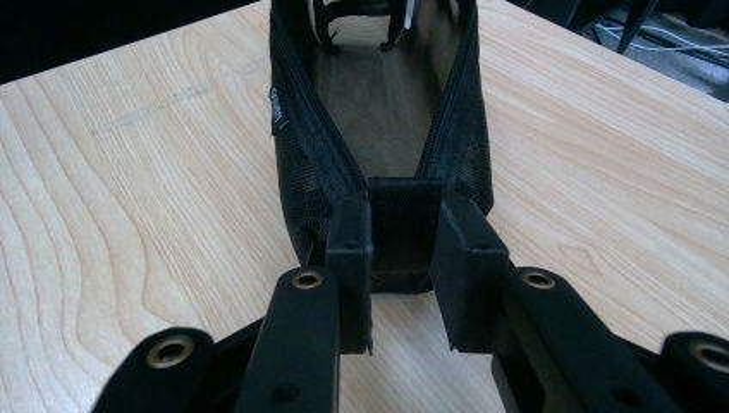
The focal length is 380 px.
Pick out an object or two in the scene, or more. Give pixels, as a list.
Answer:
- pouch (382, 104)

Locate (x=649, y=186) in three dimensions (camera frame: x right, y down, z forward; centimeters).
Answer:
(16.0, -1.1, 20.8)

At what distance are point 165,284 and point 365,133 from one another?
0.128 meters

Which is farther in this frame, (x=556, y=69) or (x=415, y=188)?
(x=556, y=69)

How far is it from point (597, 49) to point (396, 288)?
0.904 ft

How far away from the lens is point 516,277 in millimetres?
71

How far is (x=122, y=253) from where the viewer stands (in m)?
0.169

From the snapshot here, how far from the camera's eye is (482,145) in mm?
117

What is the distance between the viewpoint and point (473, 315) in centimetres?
7.8

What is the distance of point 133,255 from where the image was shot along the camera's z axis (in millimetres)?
169

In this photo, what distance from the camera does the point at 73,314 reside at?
0.152 meters

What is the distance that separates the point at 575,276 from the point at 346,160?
0.439 feet

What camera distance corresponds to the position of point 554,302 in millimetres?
65

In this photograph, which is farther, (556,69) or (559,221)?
(556,69)

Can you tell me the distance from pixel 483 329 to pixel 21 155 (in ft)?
0.825

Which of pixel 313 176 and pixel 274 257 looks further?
pixel 274 257

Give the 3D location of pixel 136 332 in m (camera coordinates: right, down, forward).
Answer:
(-0.091, 0.051, 0.148)

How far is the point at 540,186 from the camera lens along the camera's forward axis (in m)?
0.204
